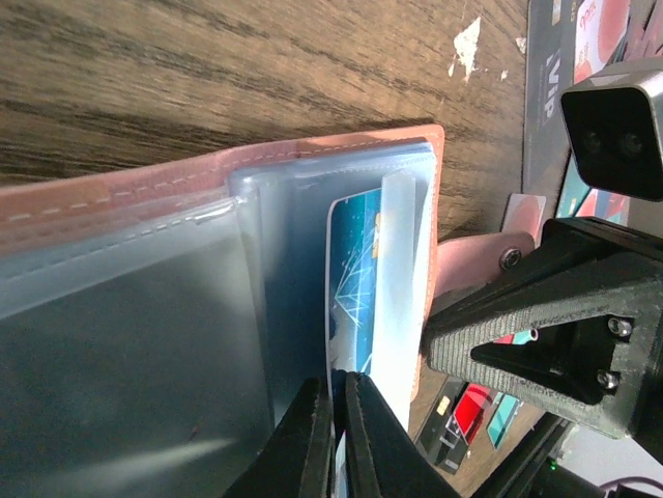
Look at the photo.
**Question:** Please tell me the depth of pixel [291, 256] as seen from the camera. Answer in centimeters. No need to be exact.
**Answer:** I'd estimate 9 cm.

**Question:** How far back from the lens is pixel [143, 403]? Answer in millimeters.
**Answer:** 75 mm from the camera.

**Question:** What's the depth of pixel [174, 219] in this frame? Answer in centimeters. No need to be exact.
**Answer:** Roughly 7 cm from the viewpoint.

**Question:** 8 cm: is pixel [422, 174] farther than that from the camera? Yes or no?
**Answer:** Yes

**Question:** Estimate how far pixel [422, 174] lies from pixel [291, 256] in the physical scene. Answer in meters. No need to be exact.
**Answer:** It comes to 0.05 m.

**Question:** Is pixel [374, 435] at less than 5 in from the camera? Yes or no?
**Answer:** Yes

